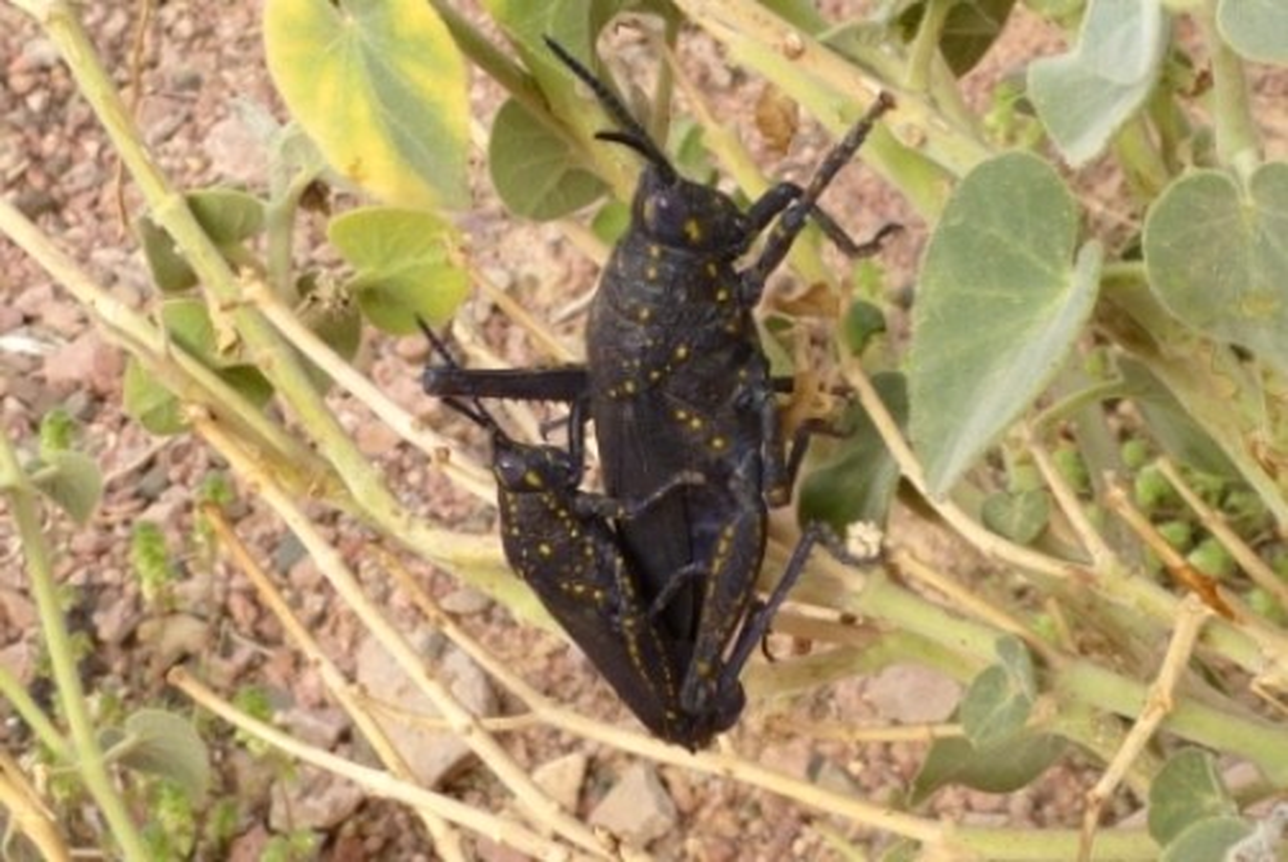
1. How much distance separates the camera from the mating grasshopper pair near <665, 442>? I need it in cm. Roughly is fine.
37 cm.
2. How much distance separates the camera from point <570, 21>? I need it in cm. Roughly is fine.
32 cm.
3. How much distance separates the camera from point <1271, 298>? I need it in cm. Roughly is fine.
29 cm.
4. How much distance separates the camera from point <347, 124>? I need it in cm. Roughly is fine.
32 cm.
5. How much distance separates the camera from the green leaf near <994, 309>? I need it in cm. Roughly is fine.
29 cm.
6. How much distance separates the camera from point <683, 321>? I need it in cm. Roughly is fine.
35 cm.
